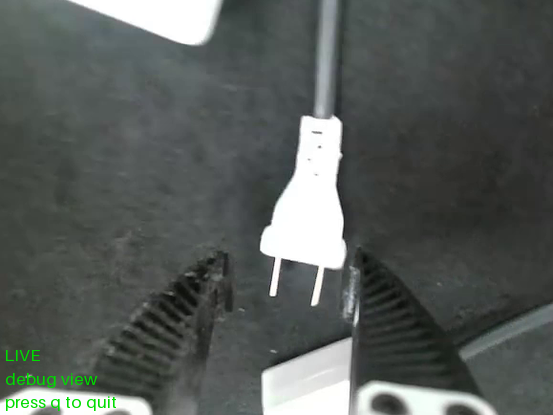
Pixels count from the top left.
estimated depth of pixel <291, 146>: 11.7 centimetres
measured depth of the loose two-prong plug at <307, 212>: 12.2 centimetres
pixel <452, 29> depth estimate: 10.3 centimetres
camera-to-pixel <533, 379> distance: 15.9 centimetres
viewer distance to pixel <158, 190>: 12.4 centimetres
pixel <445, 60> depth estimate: 10.6 centimetres
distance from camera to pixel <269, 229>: 12.6 centimetres
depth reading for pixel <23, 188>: 12.4 centimetres
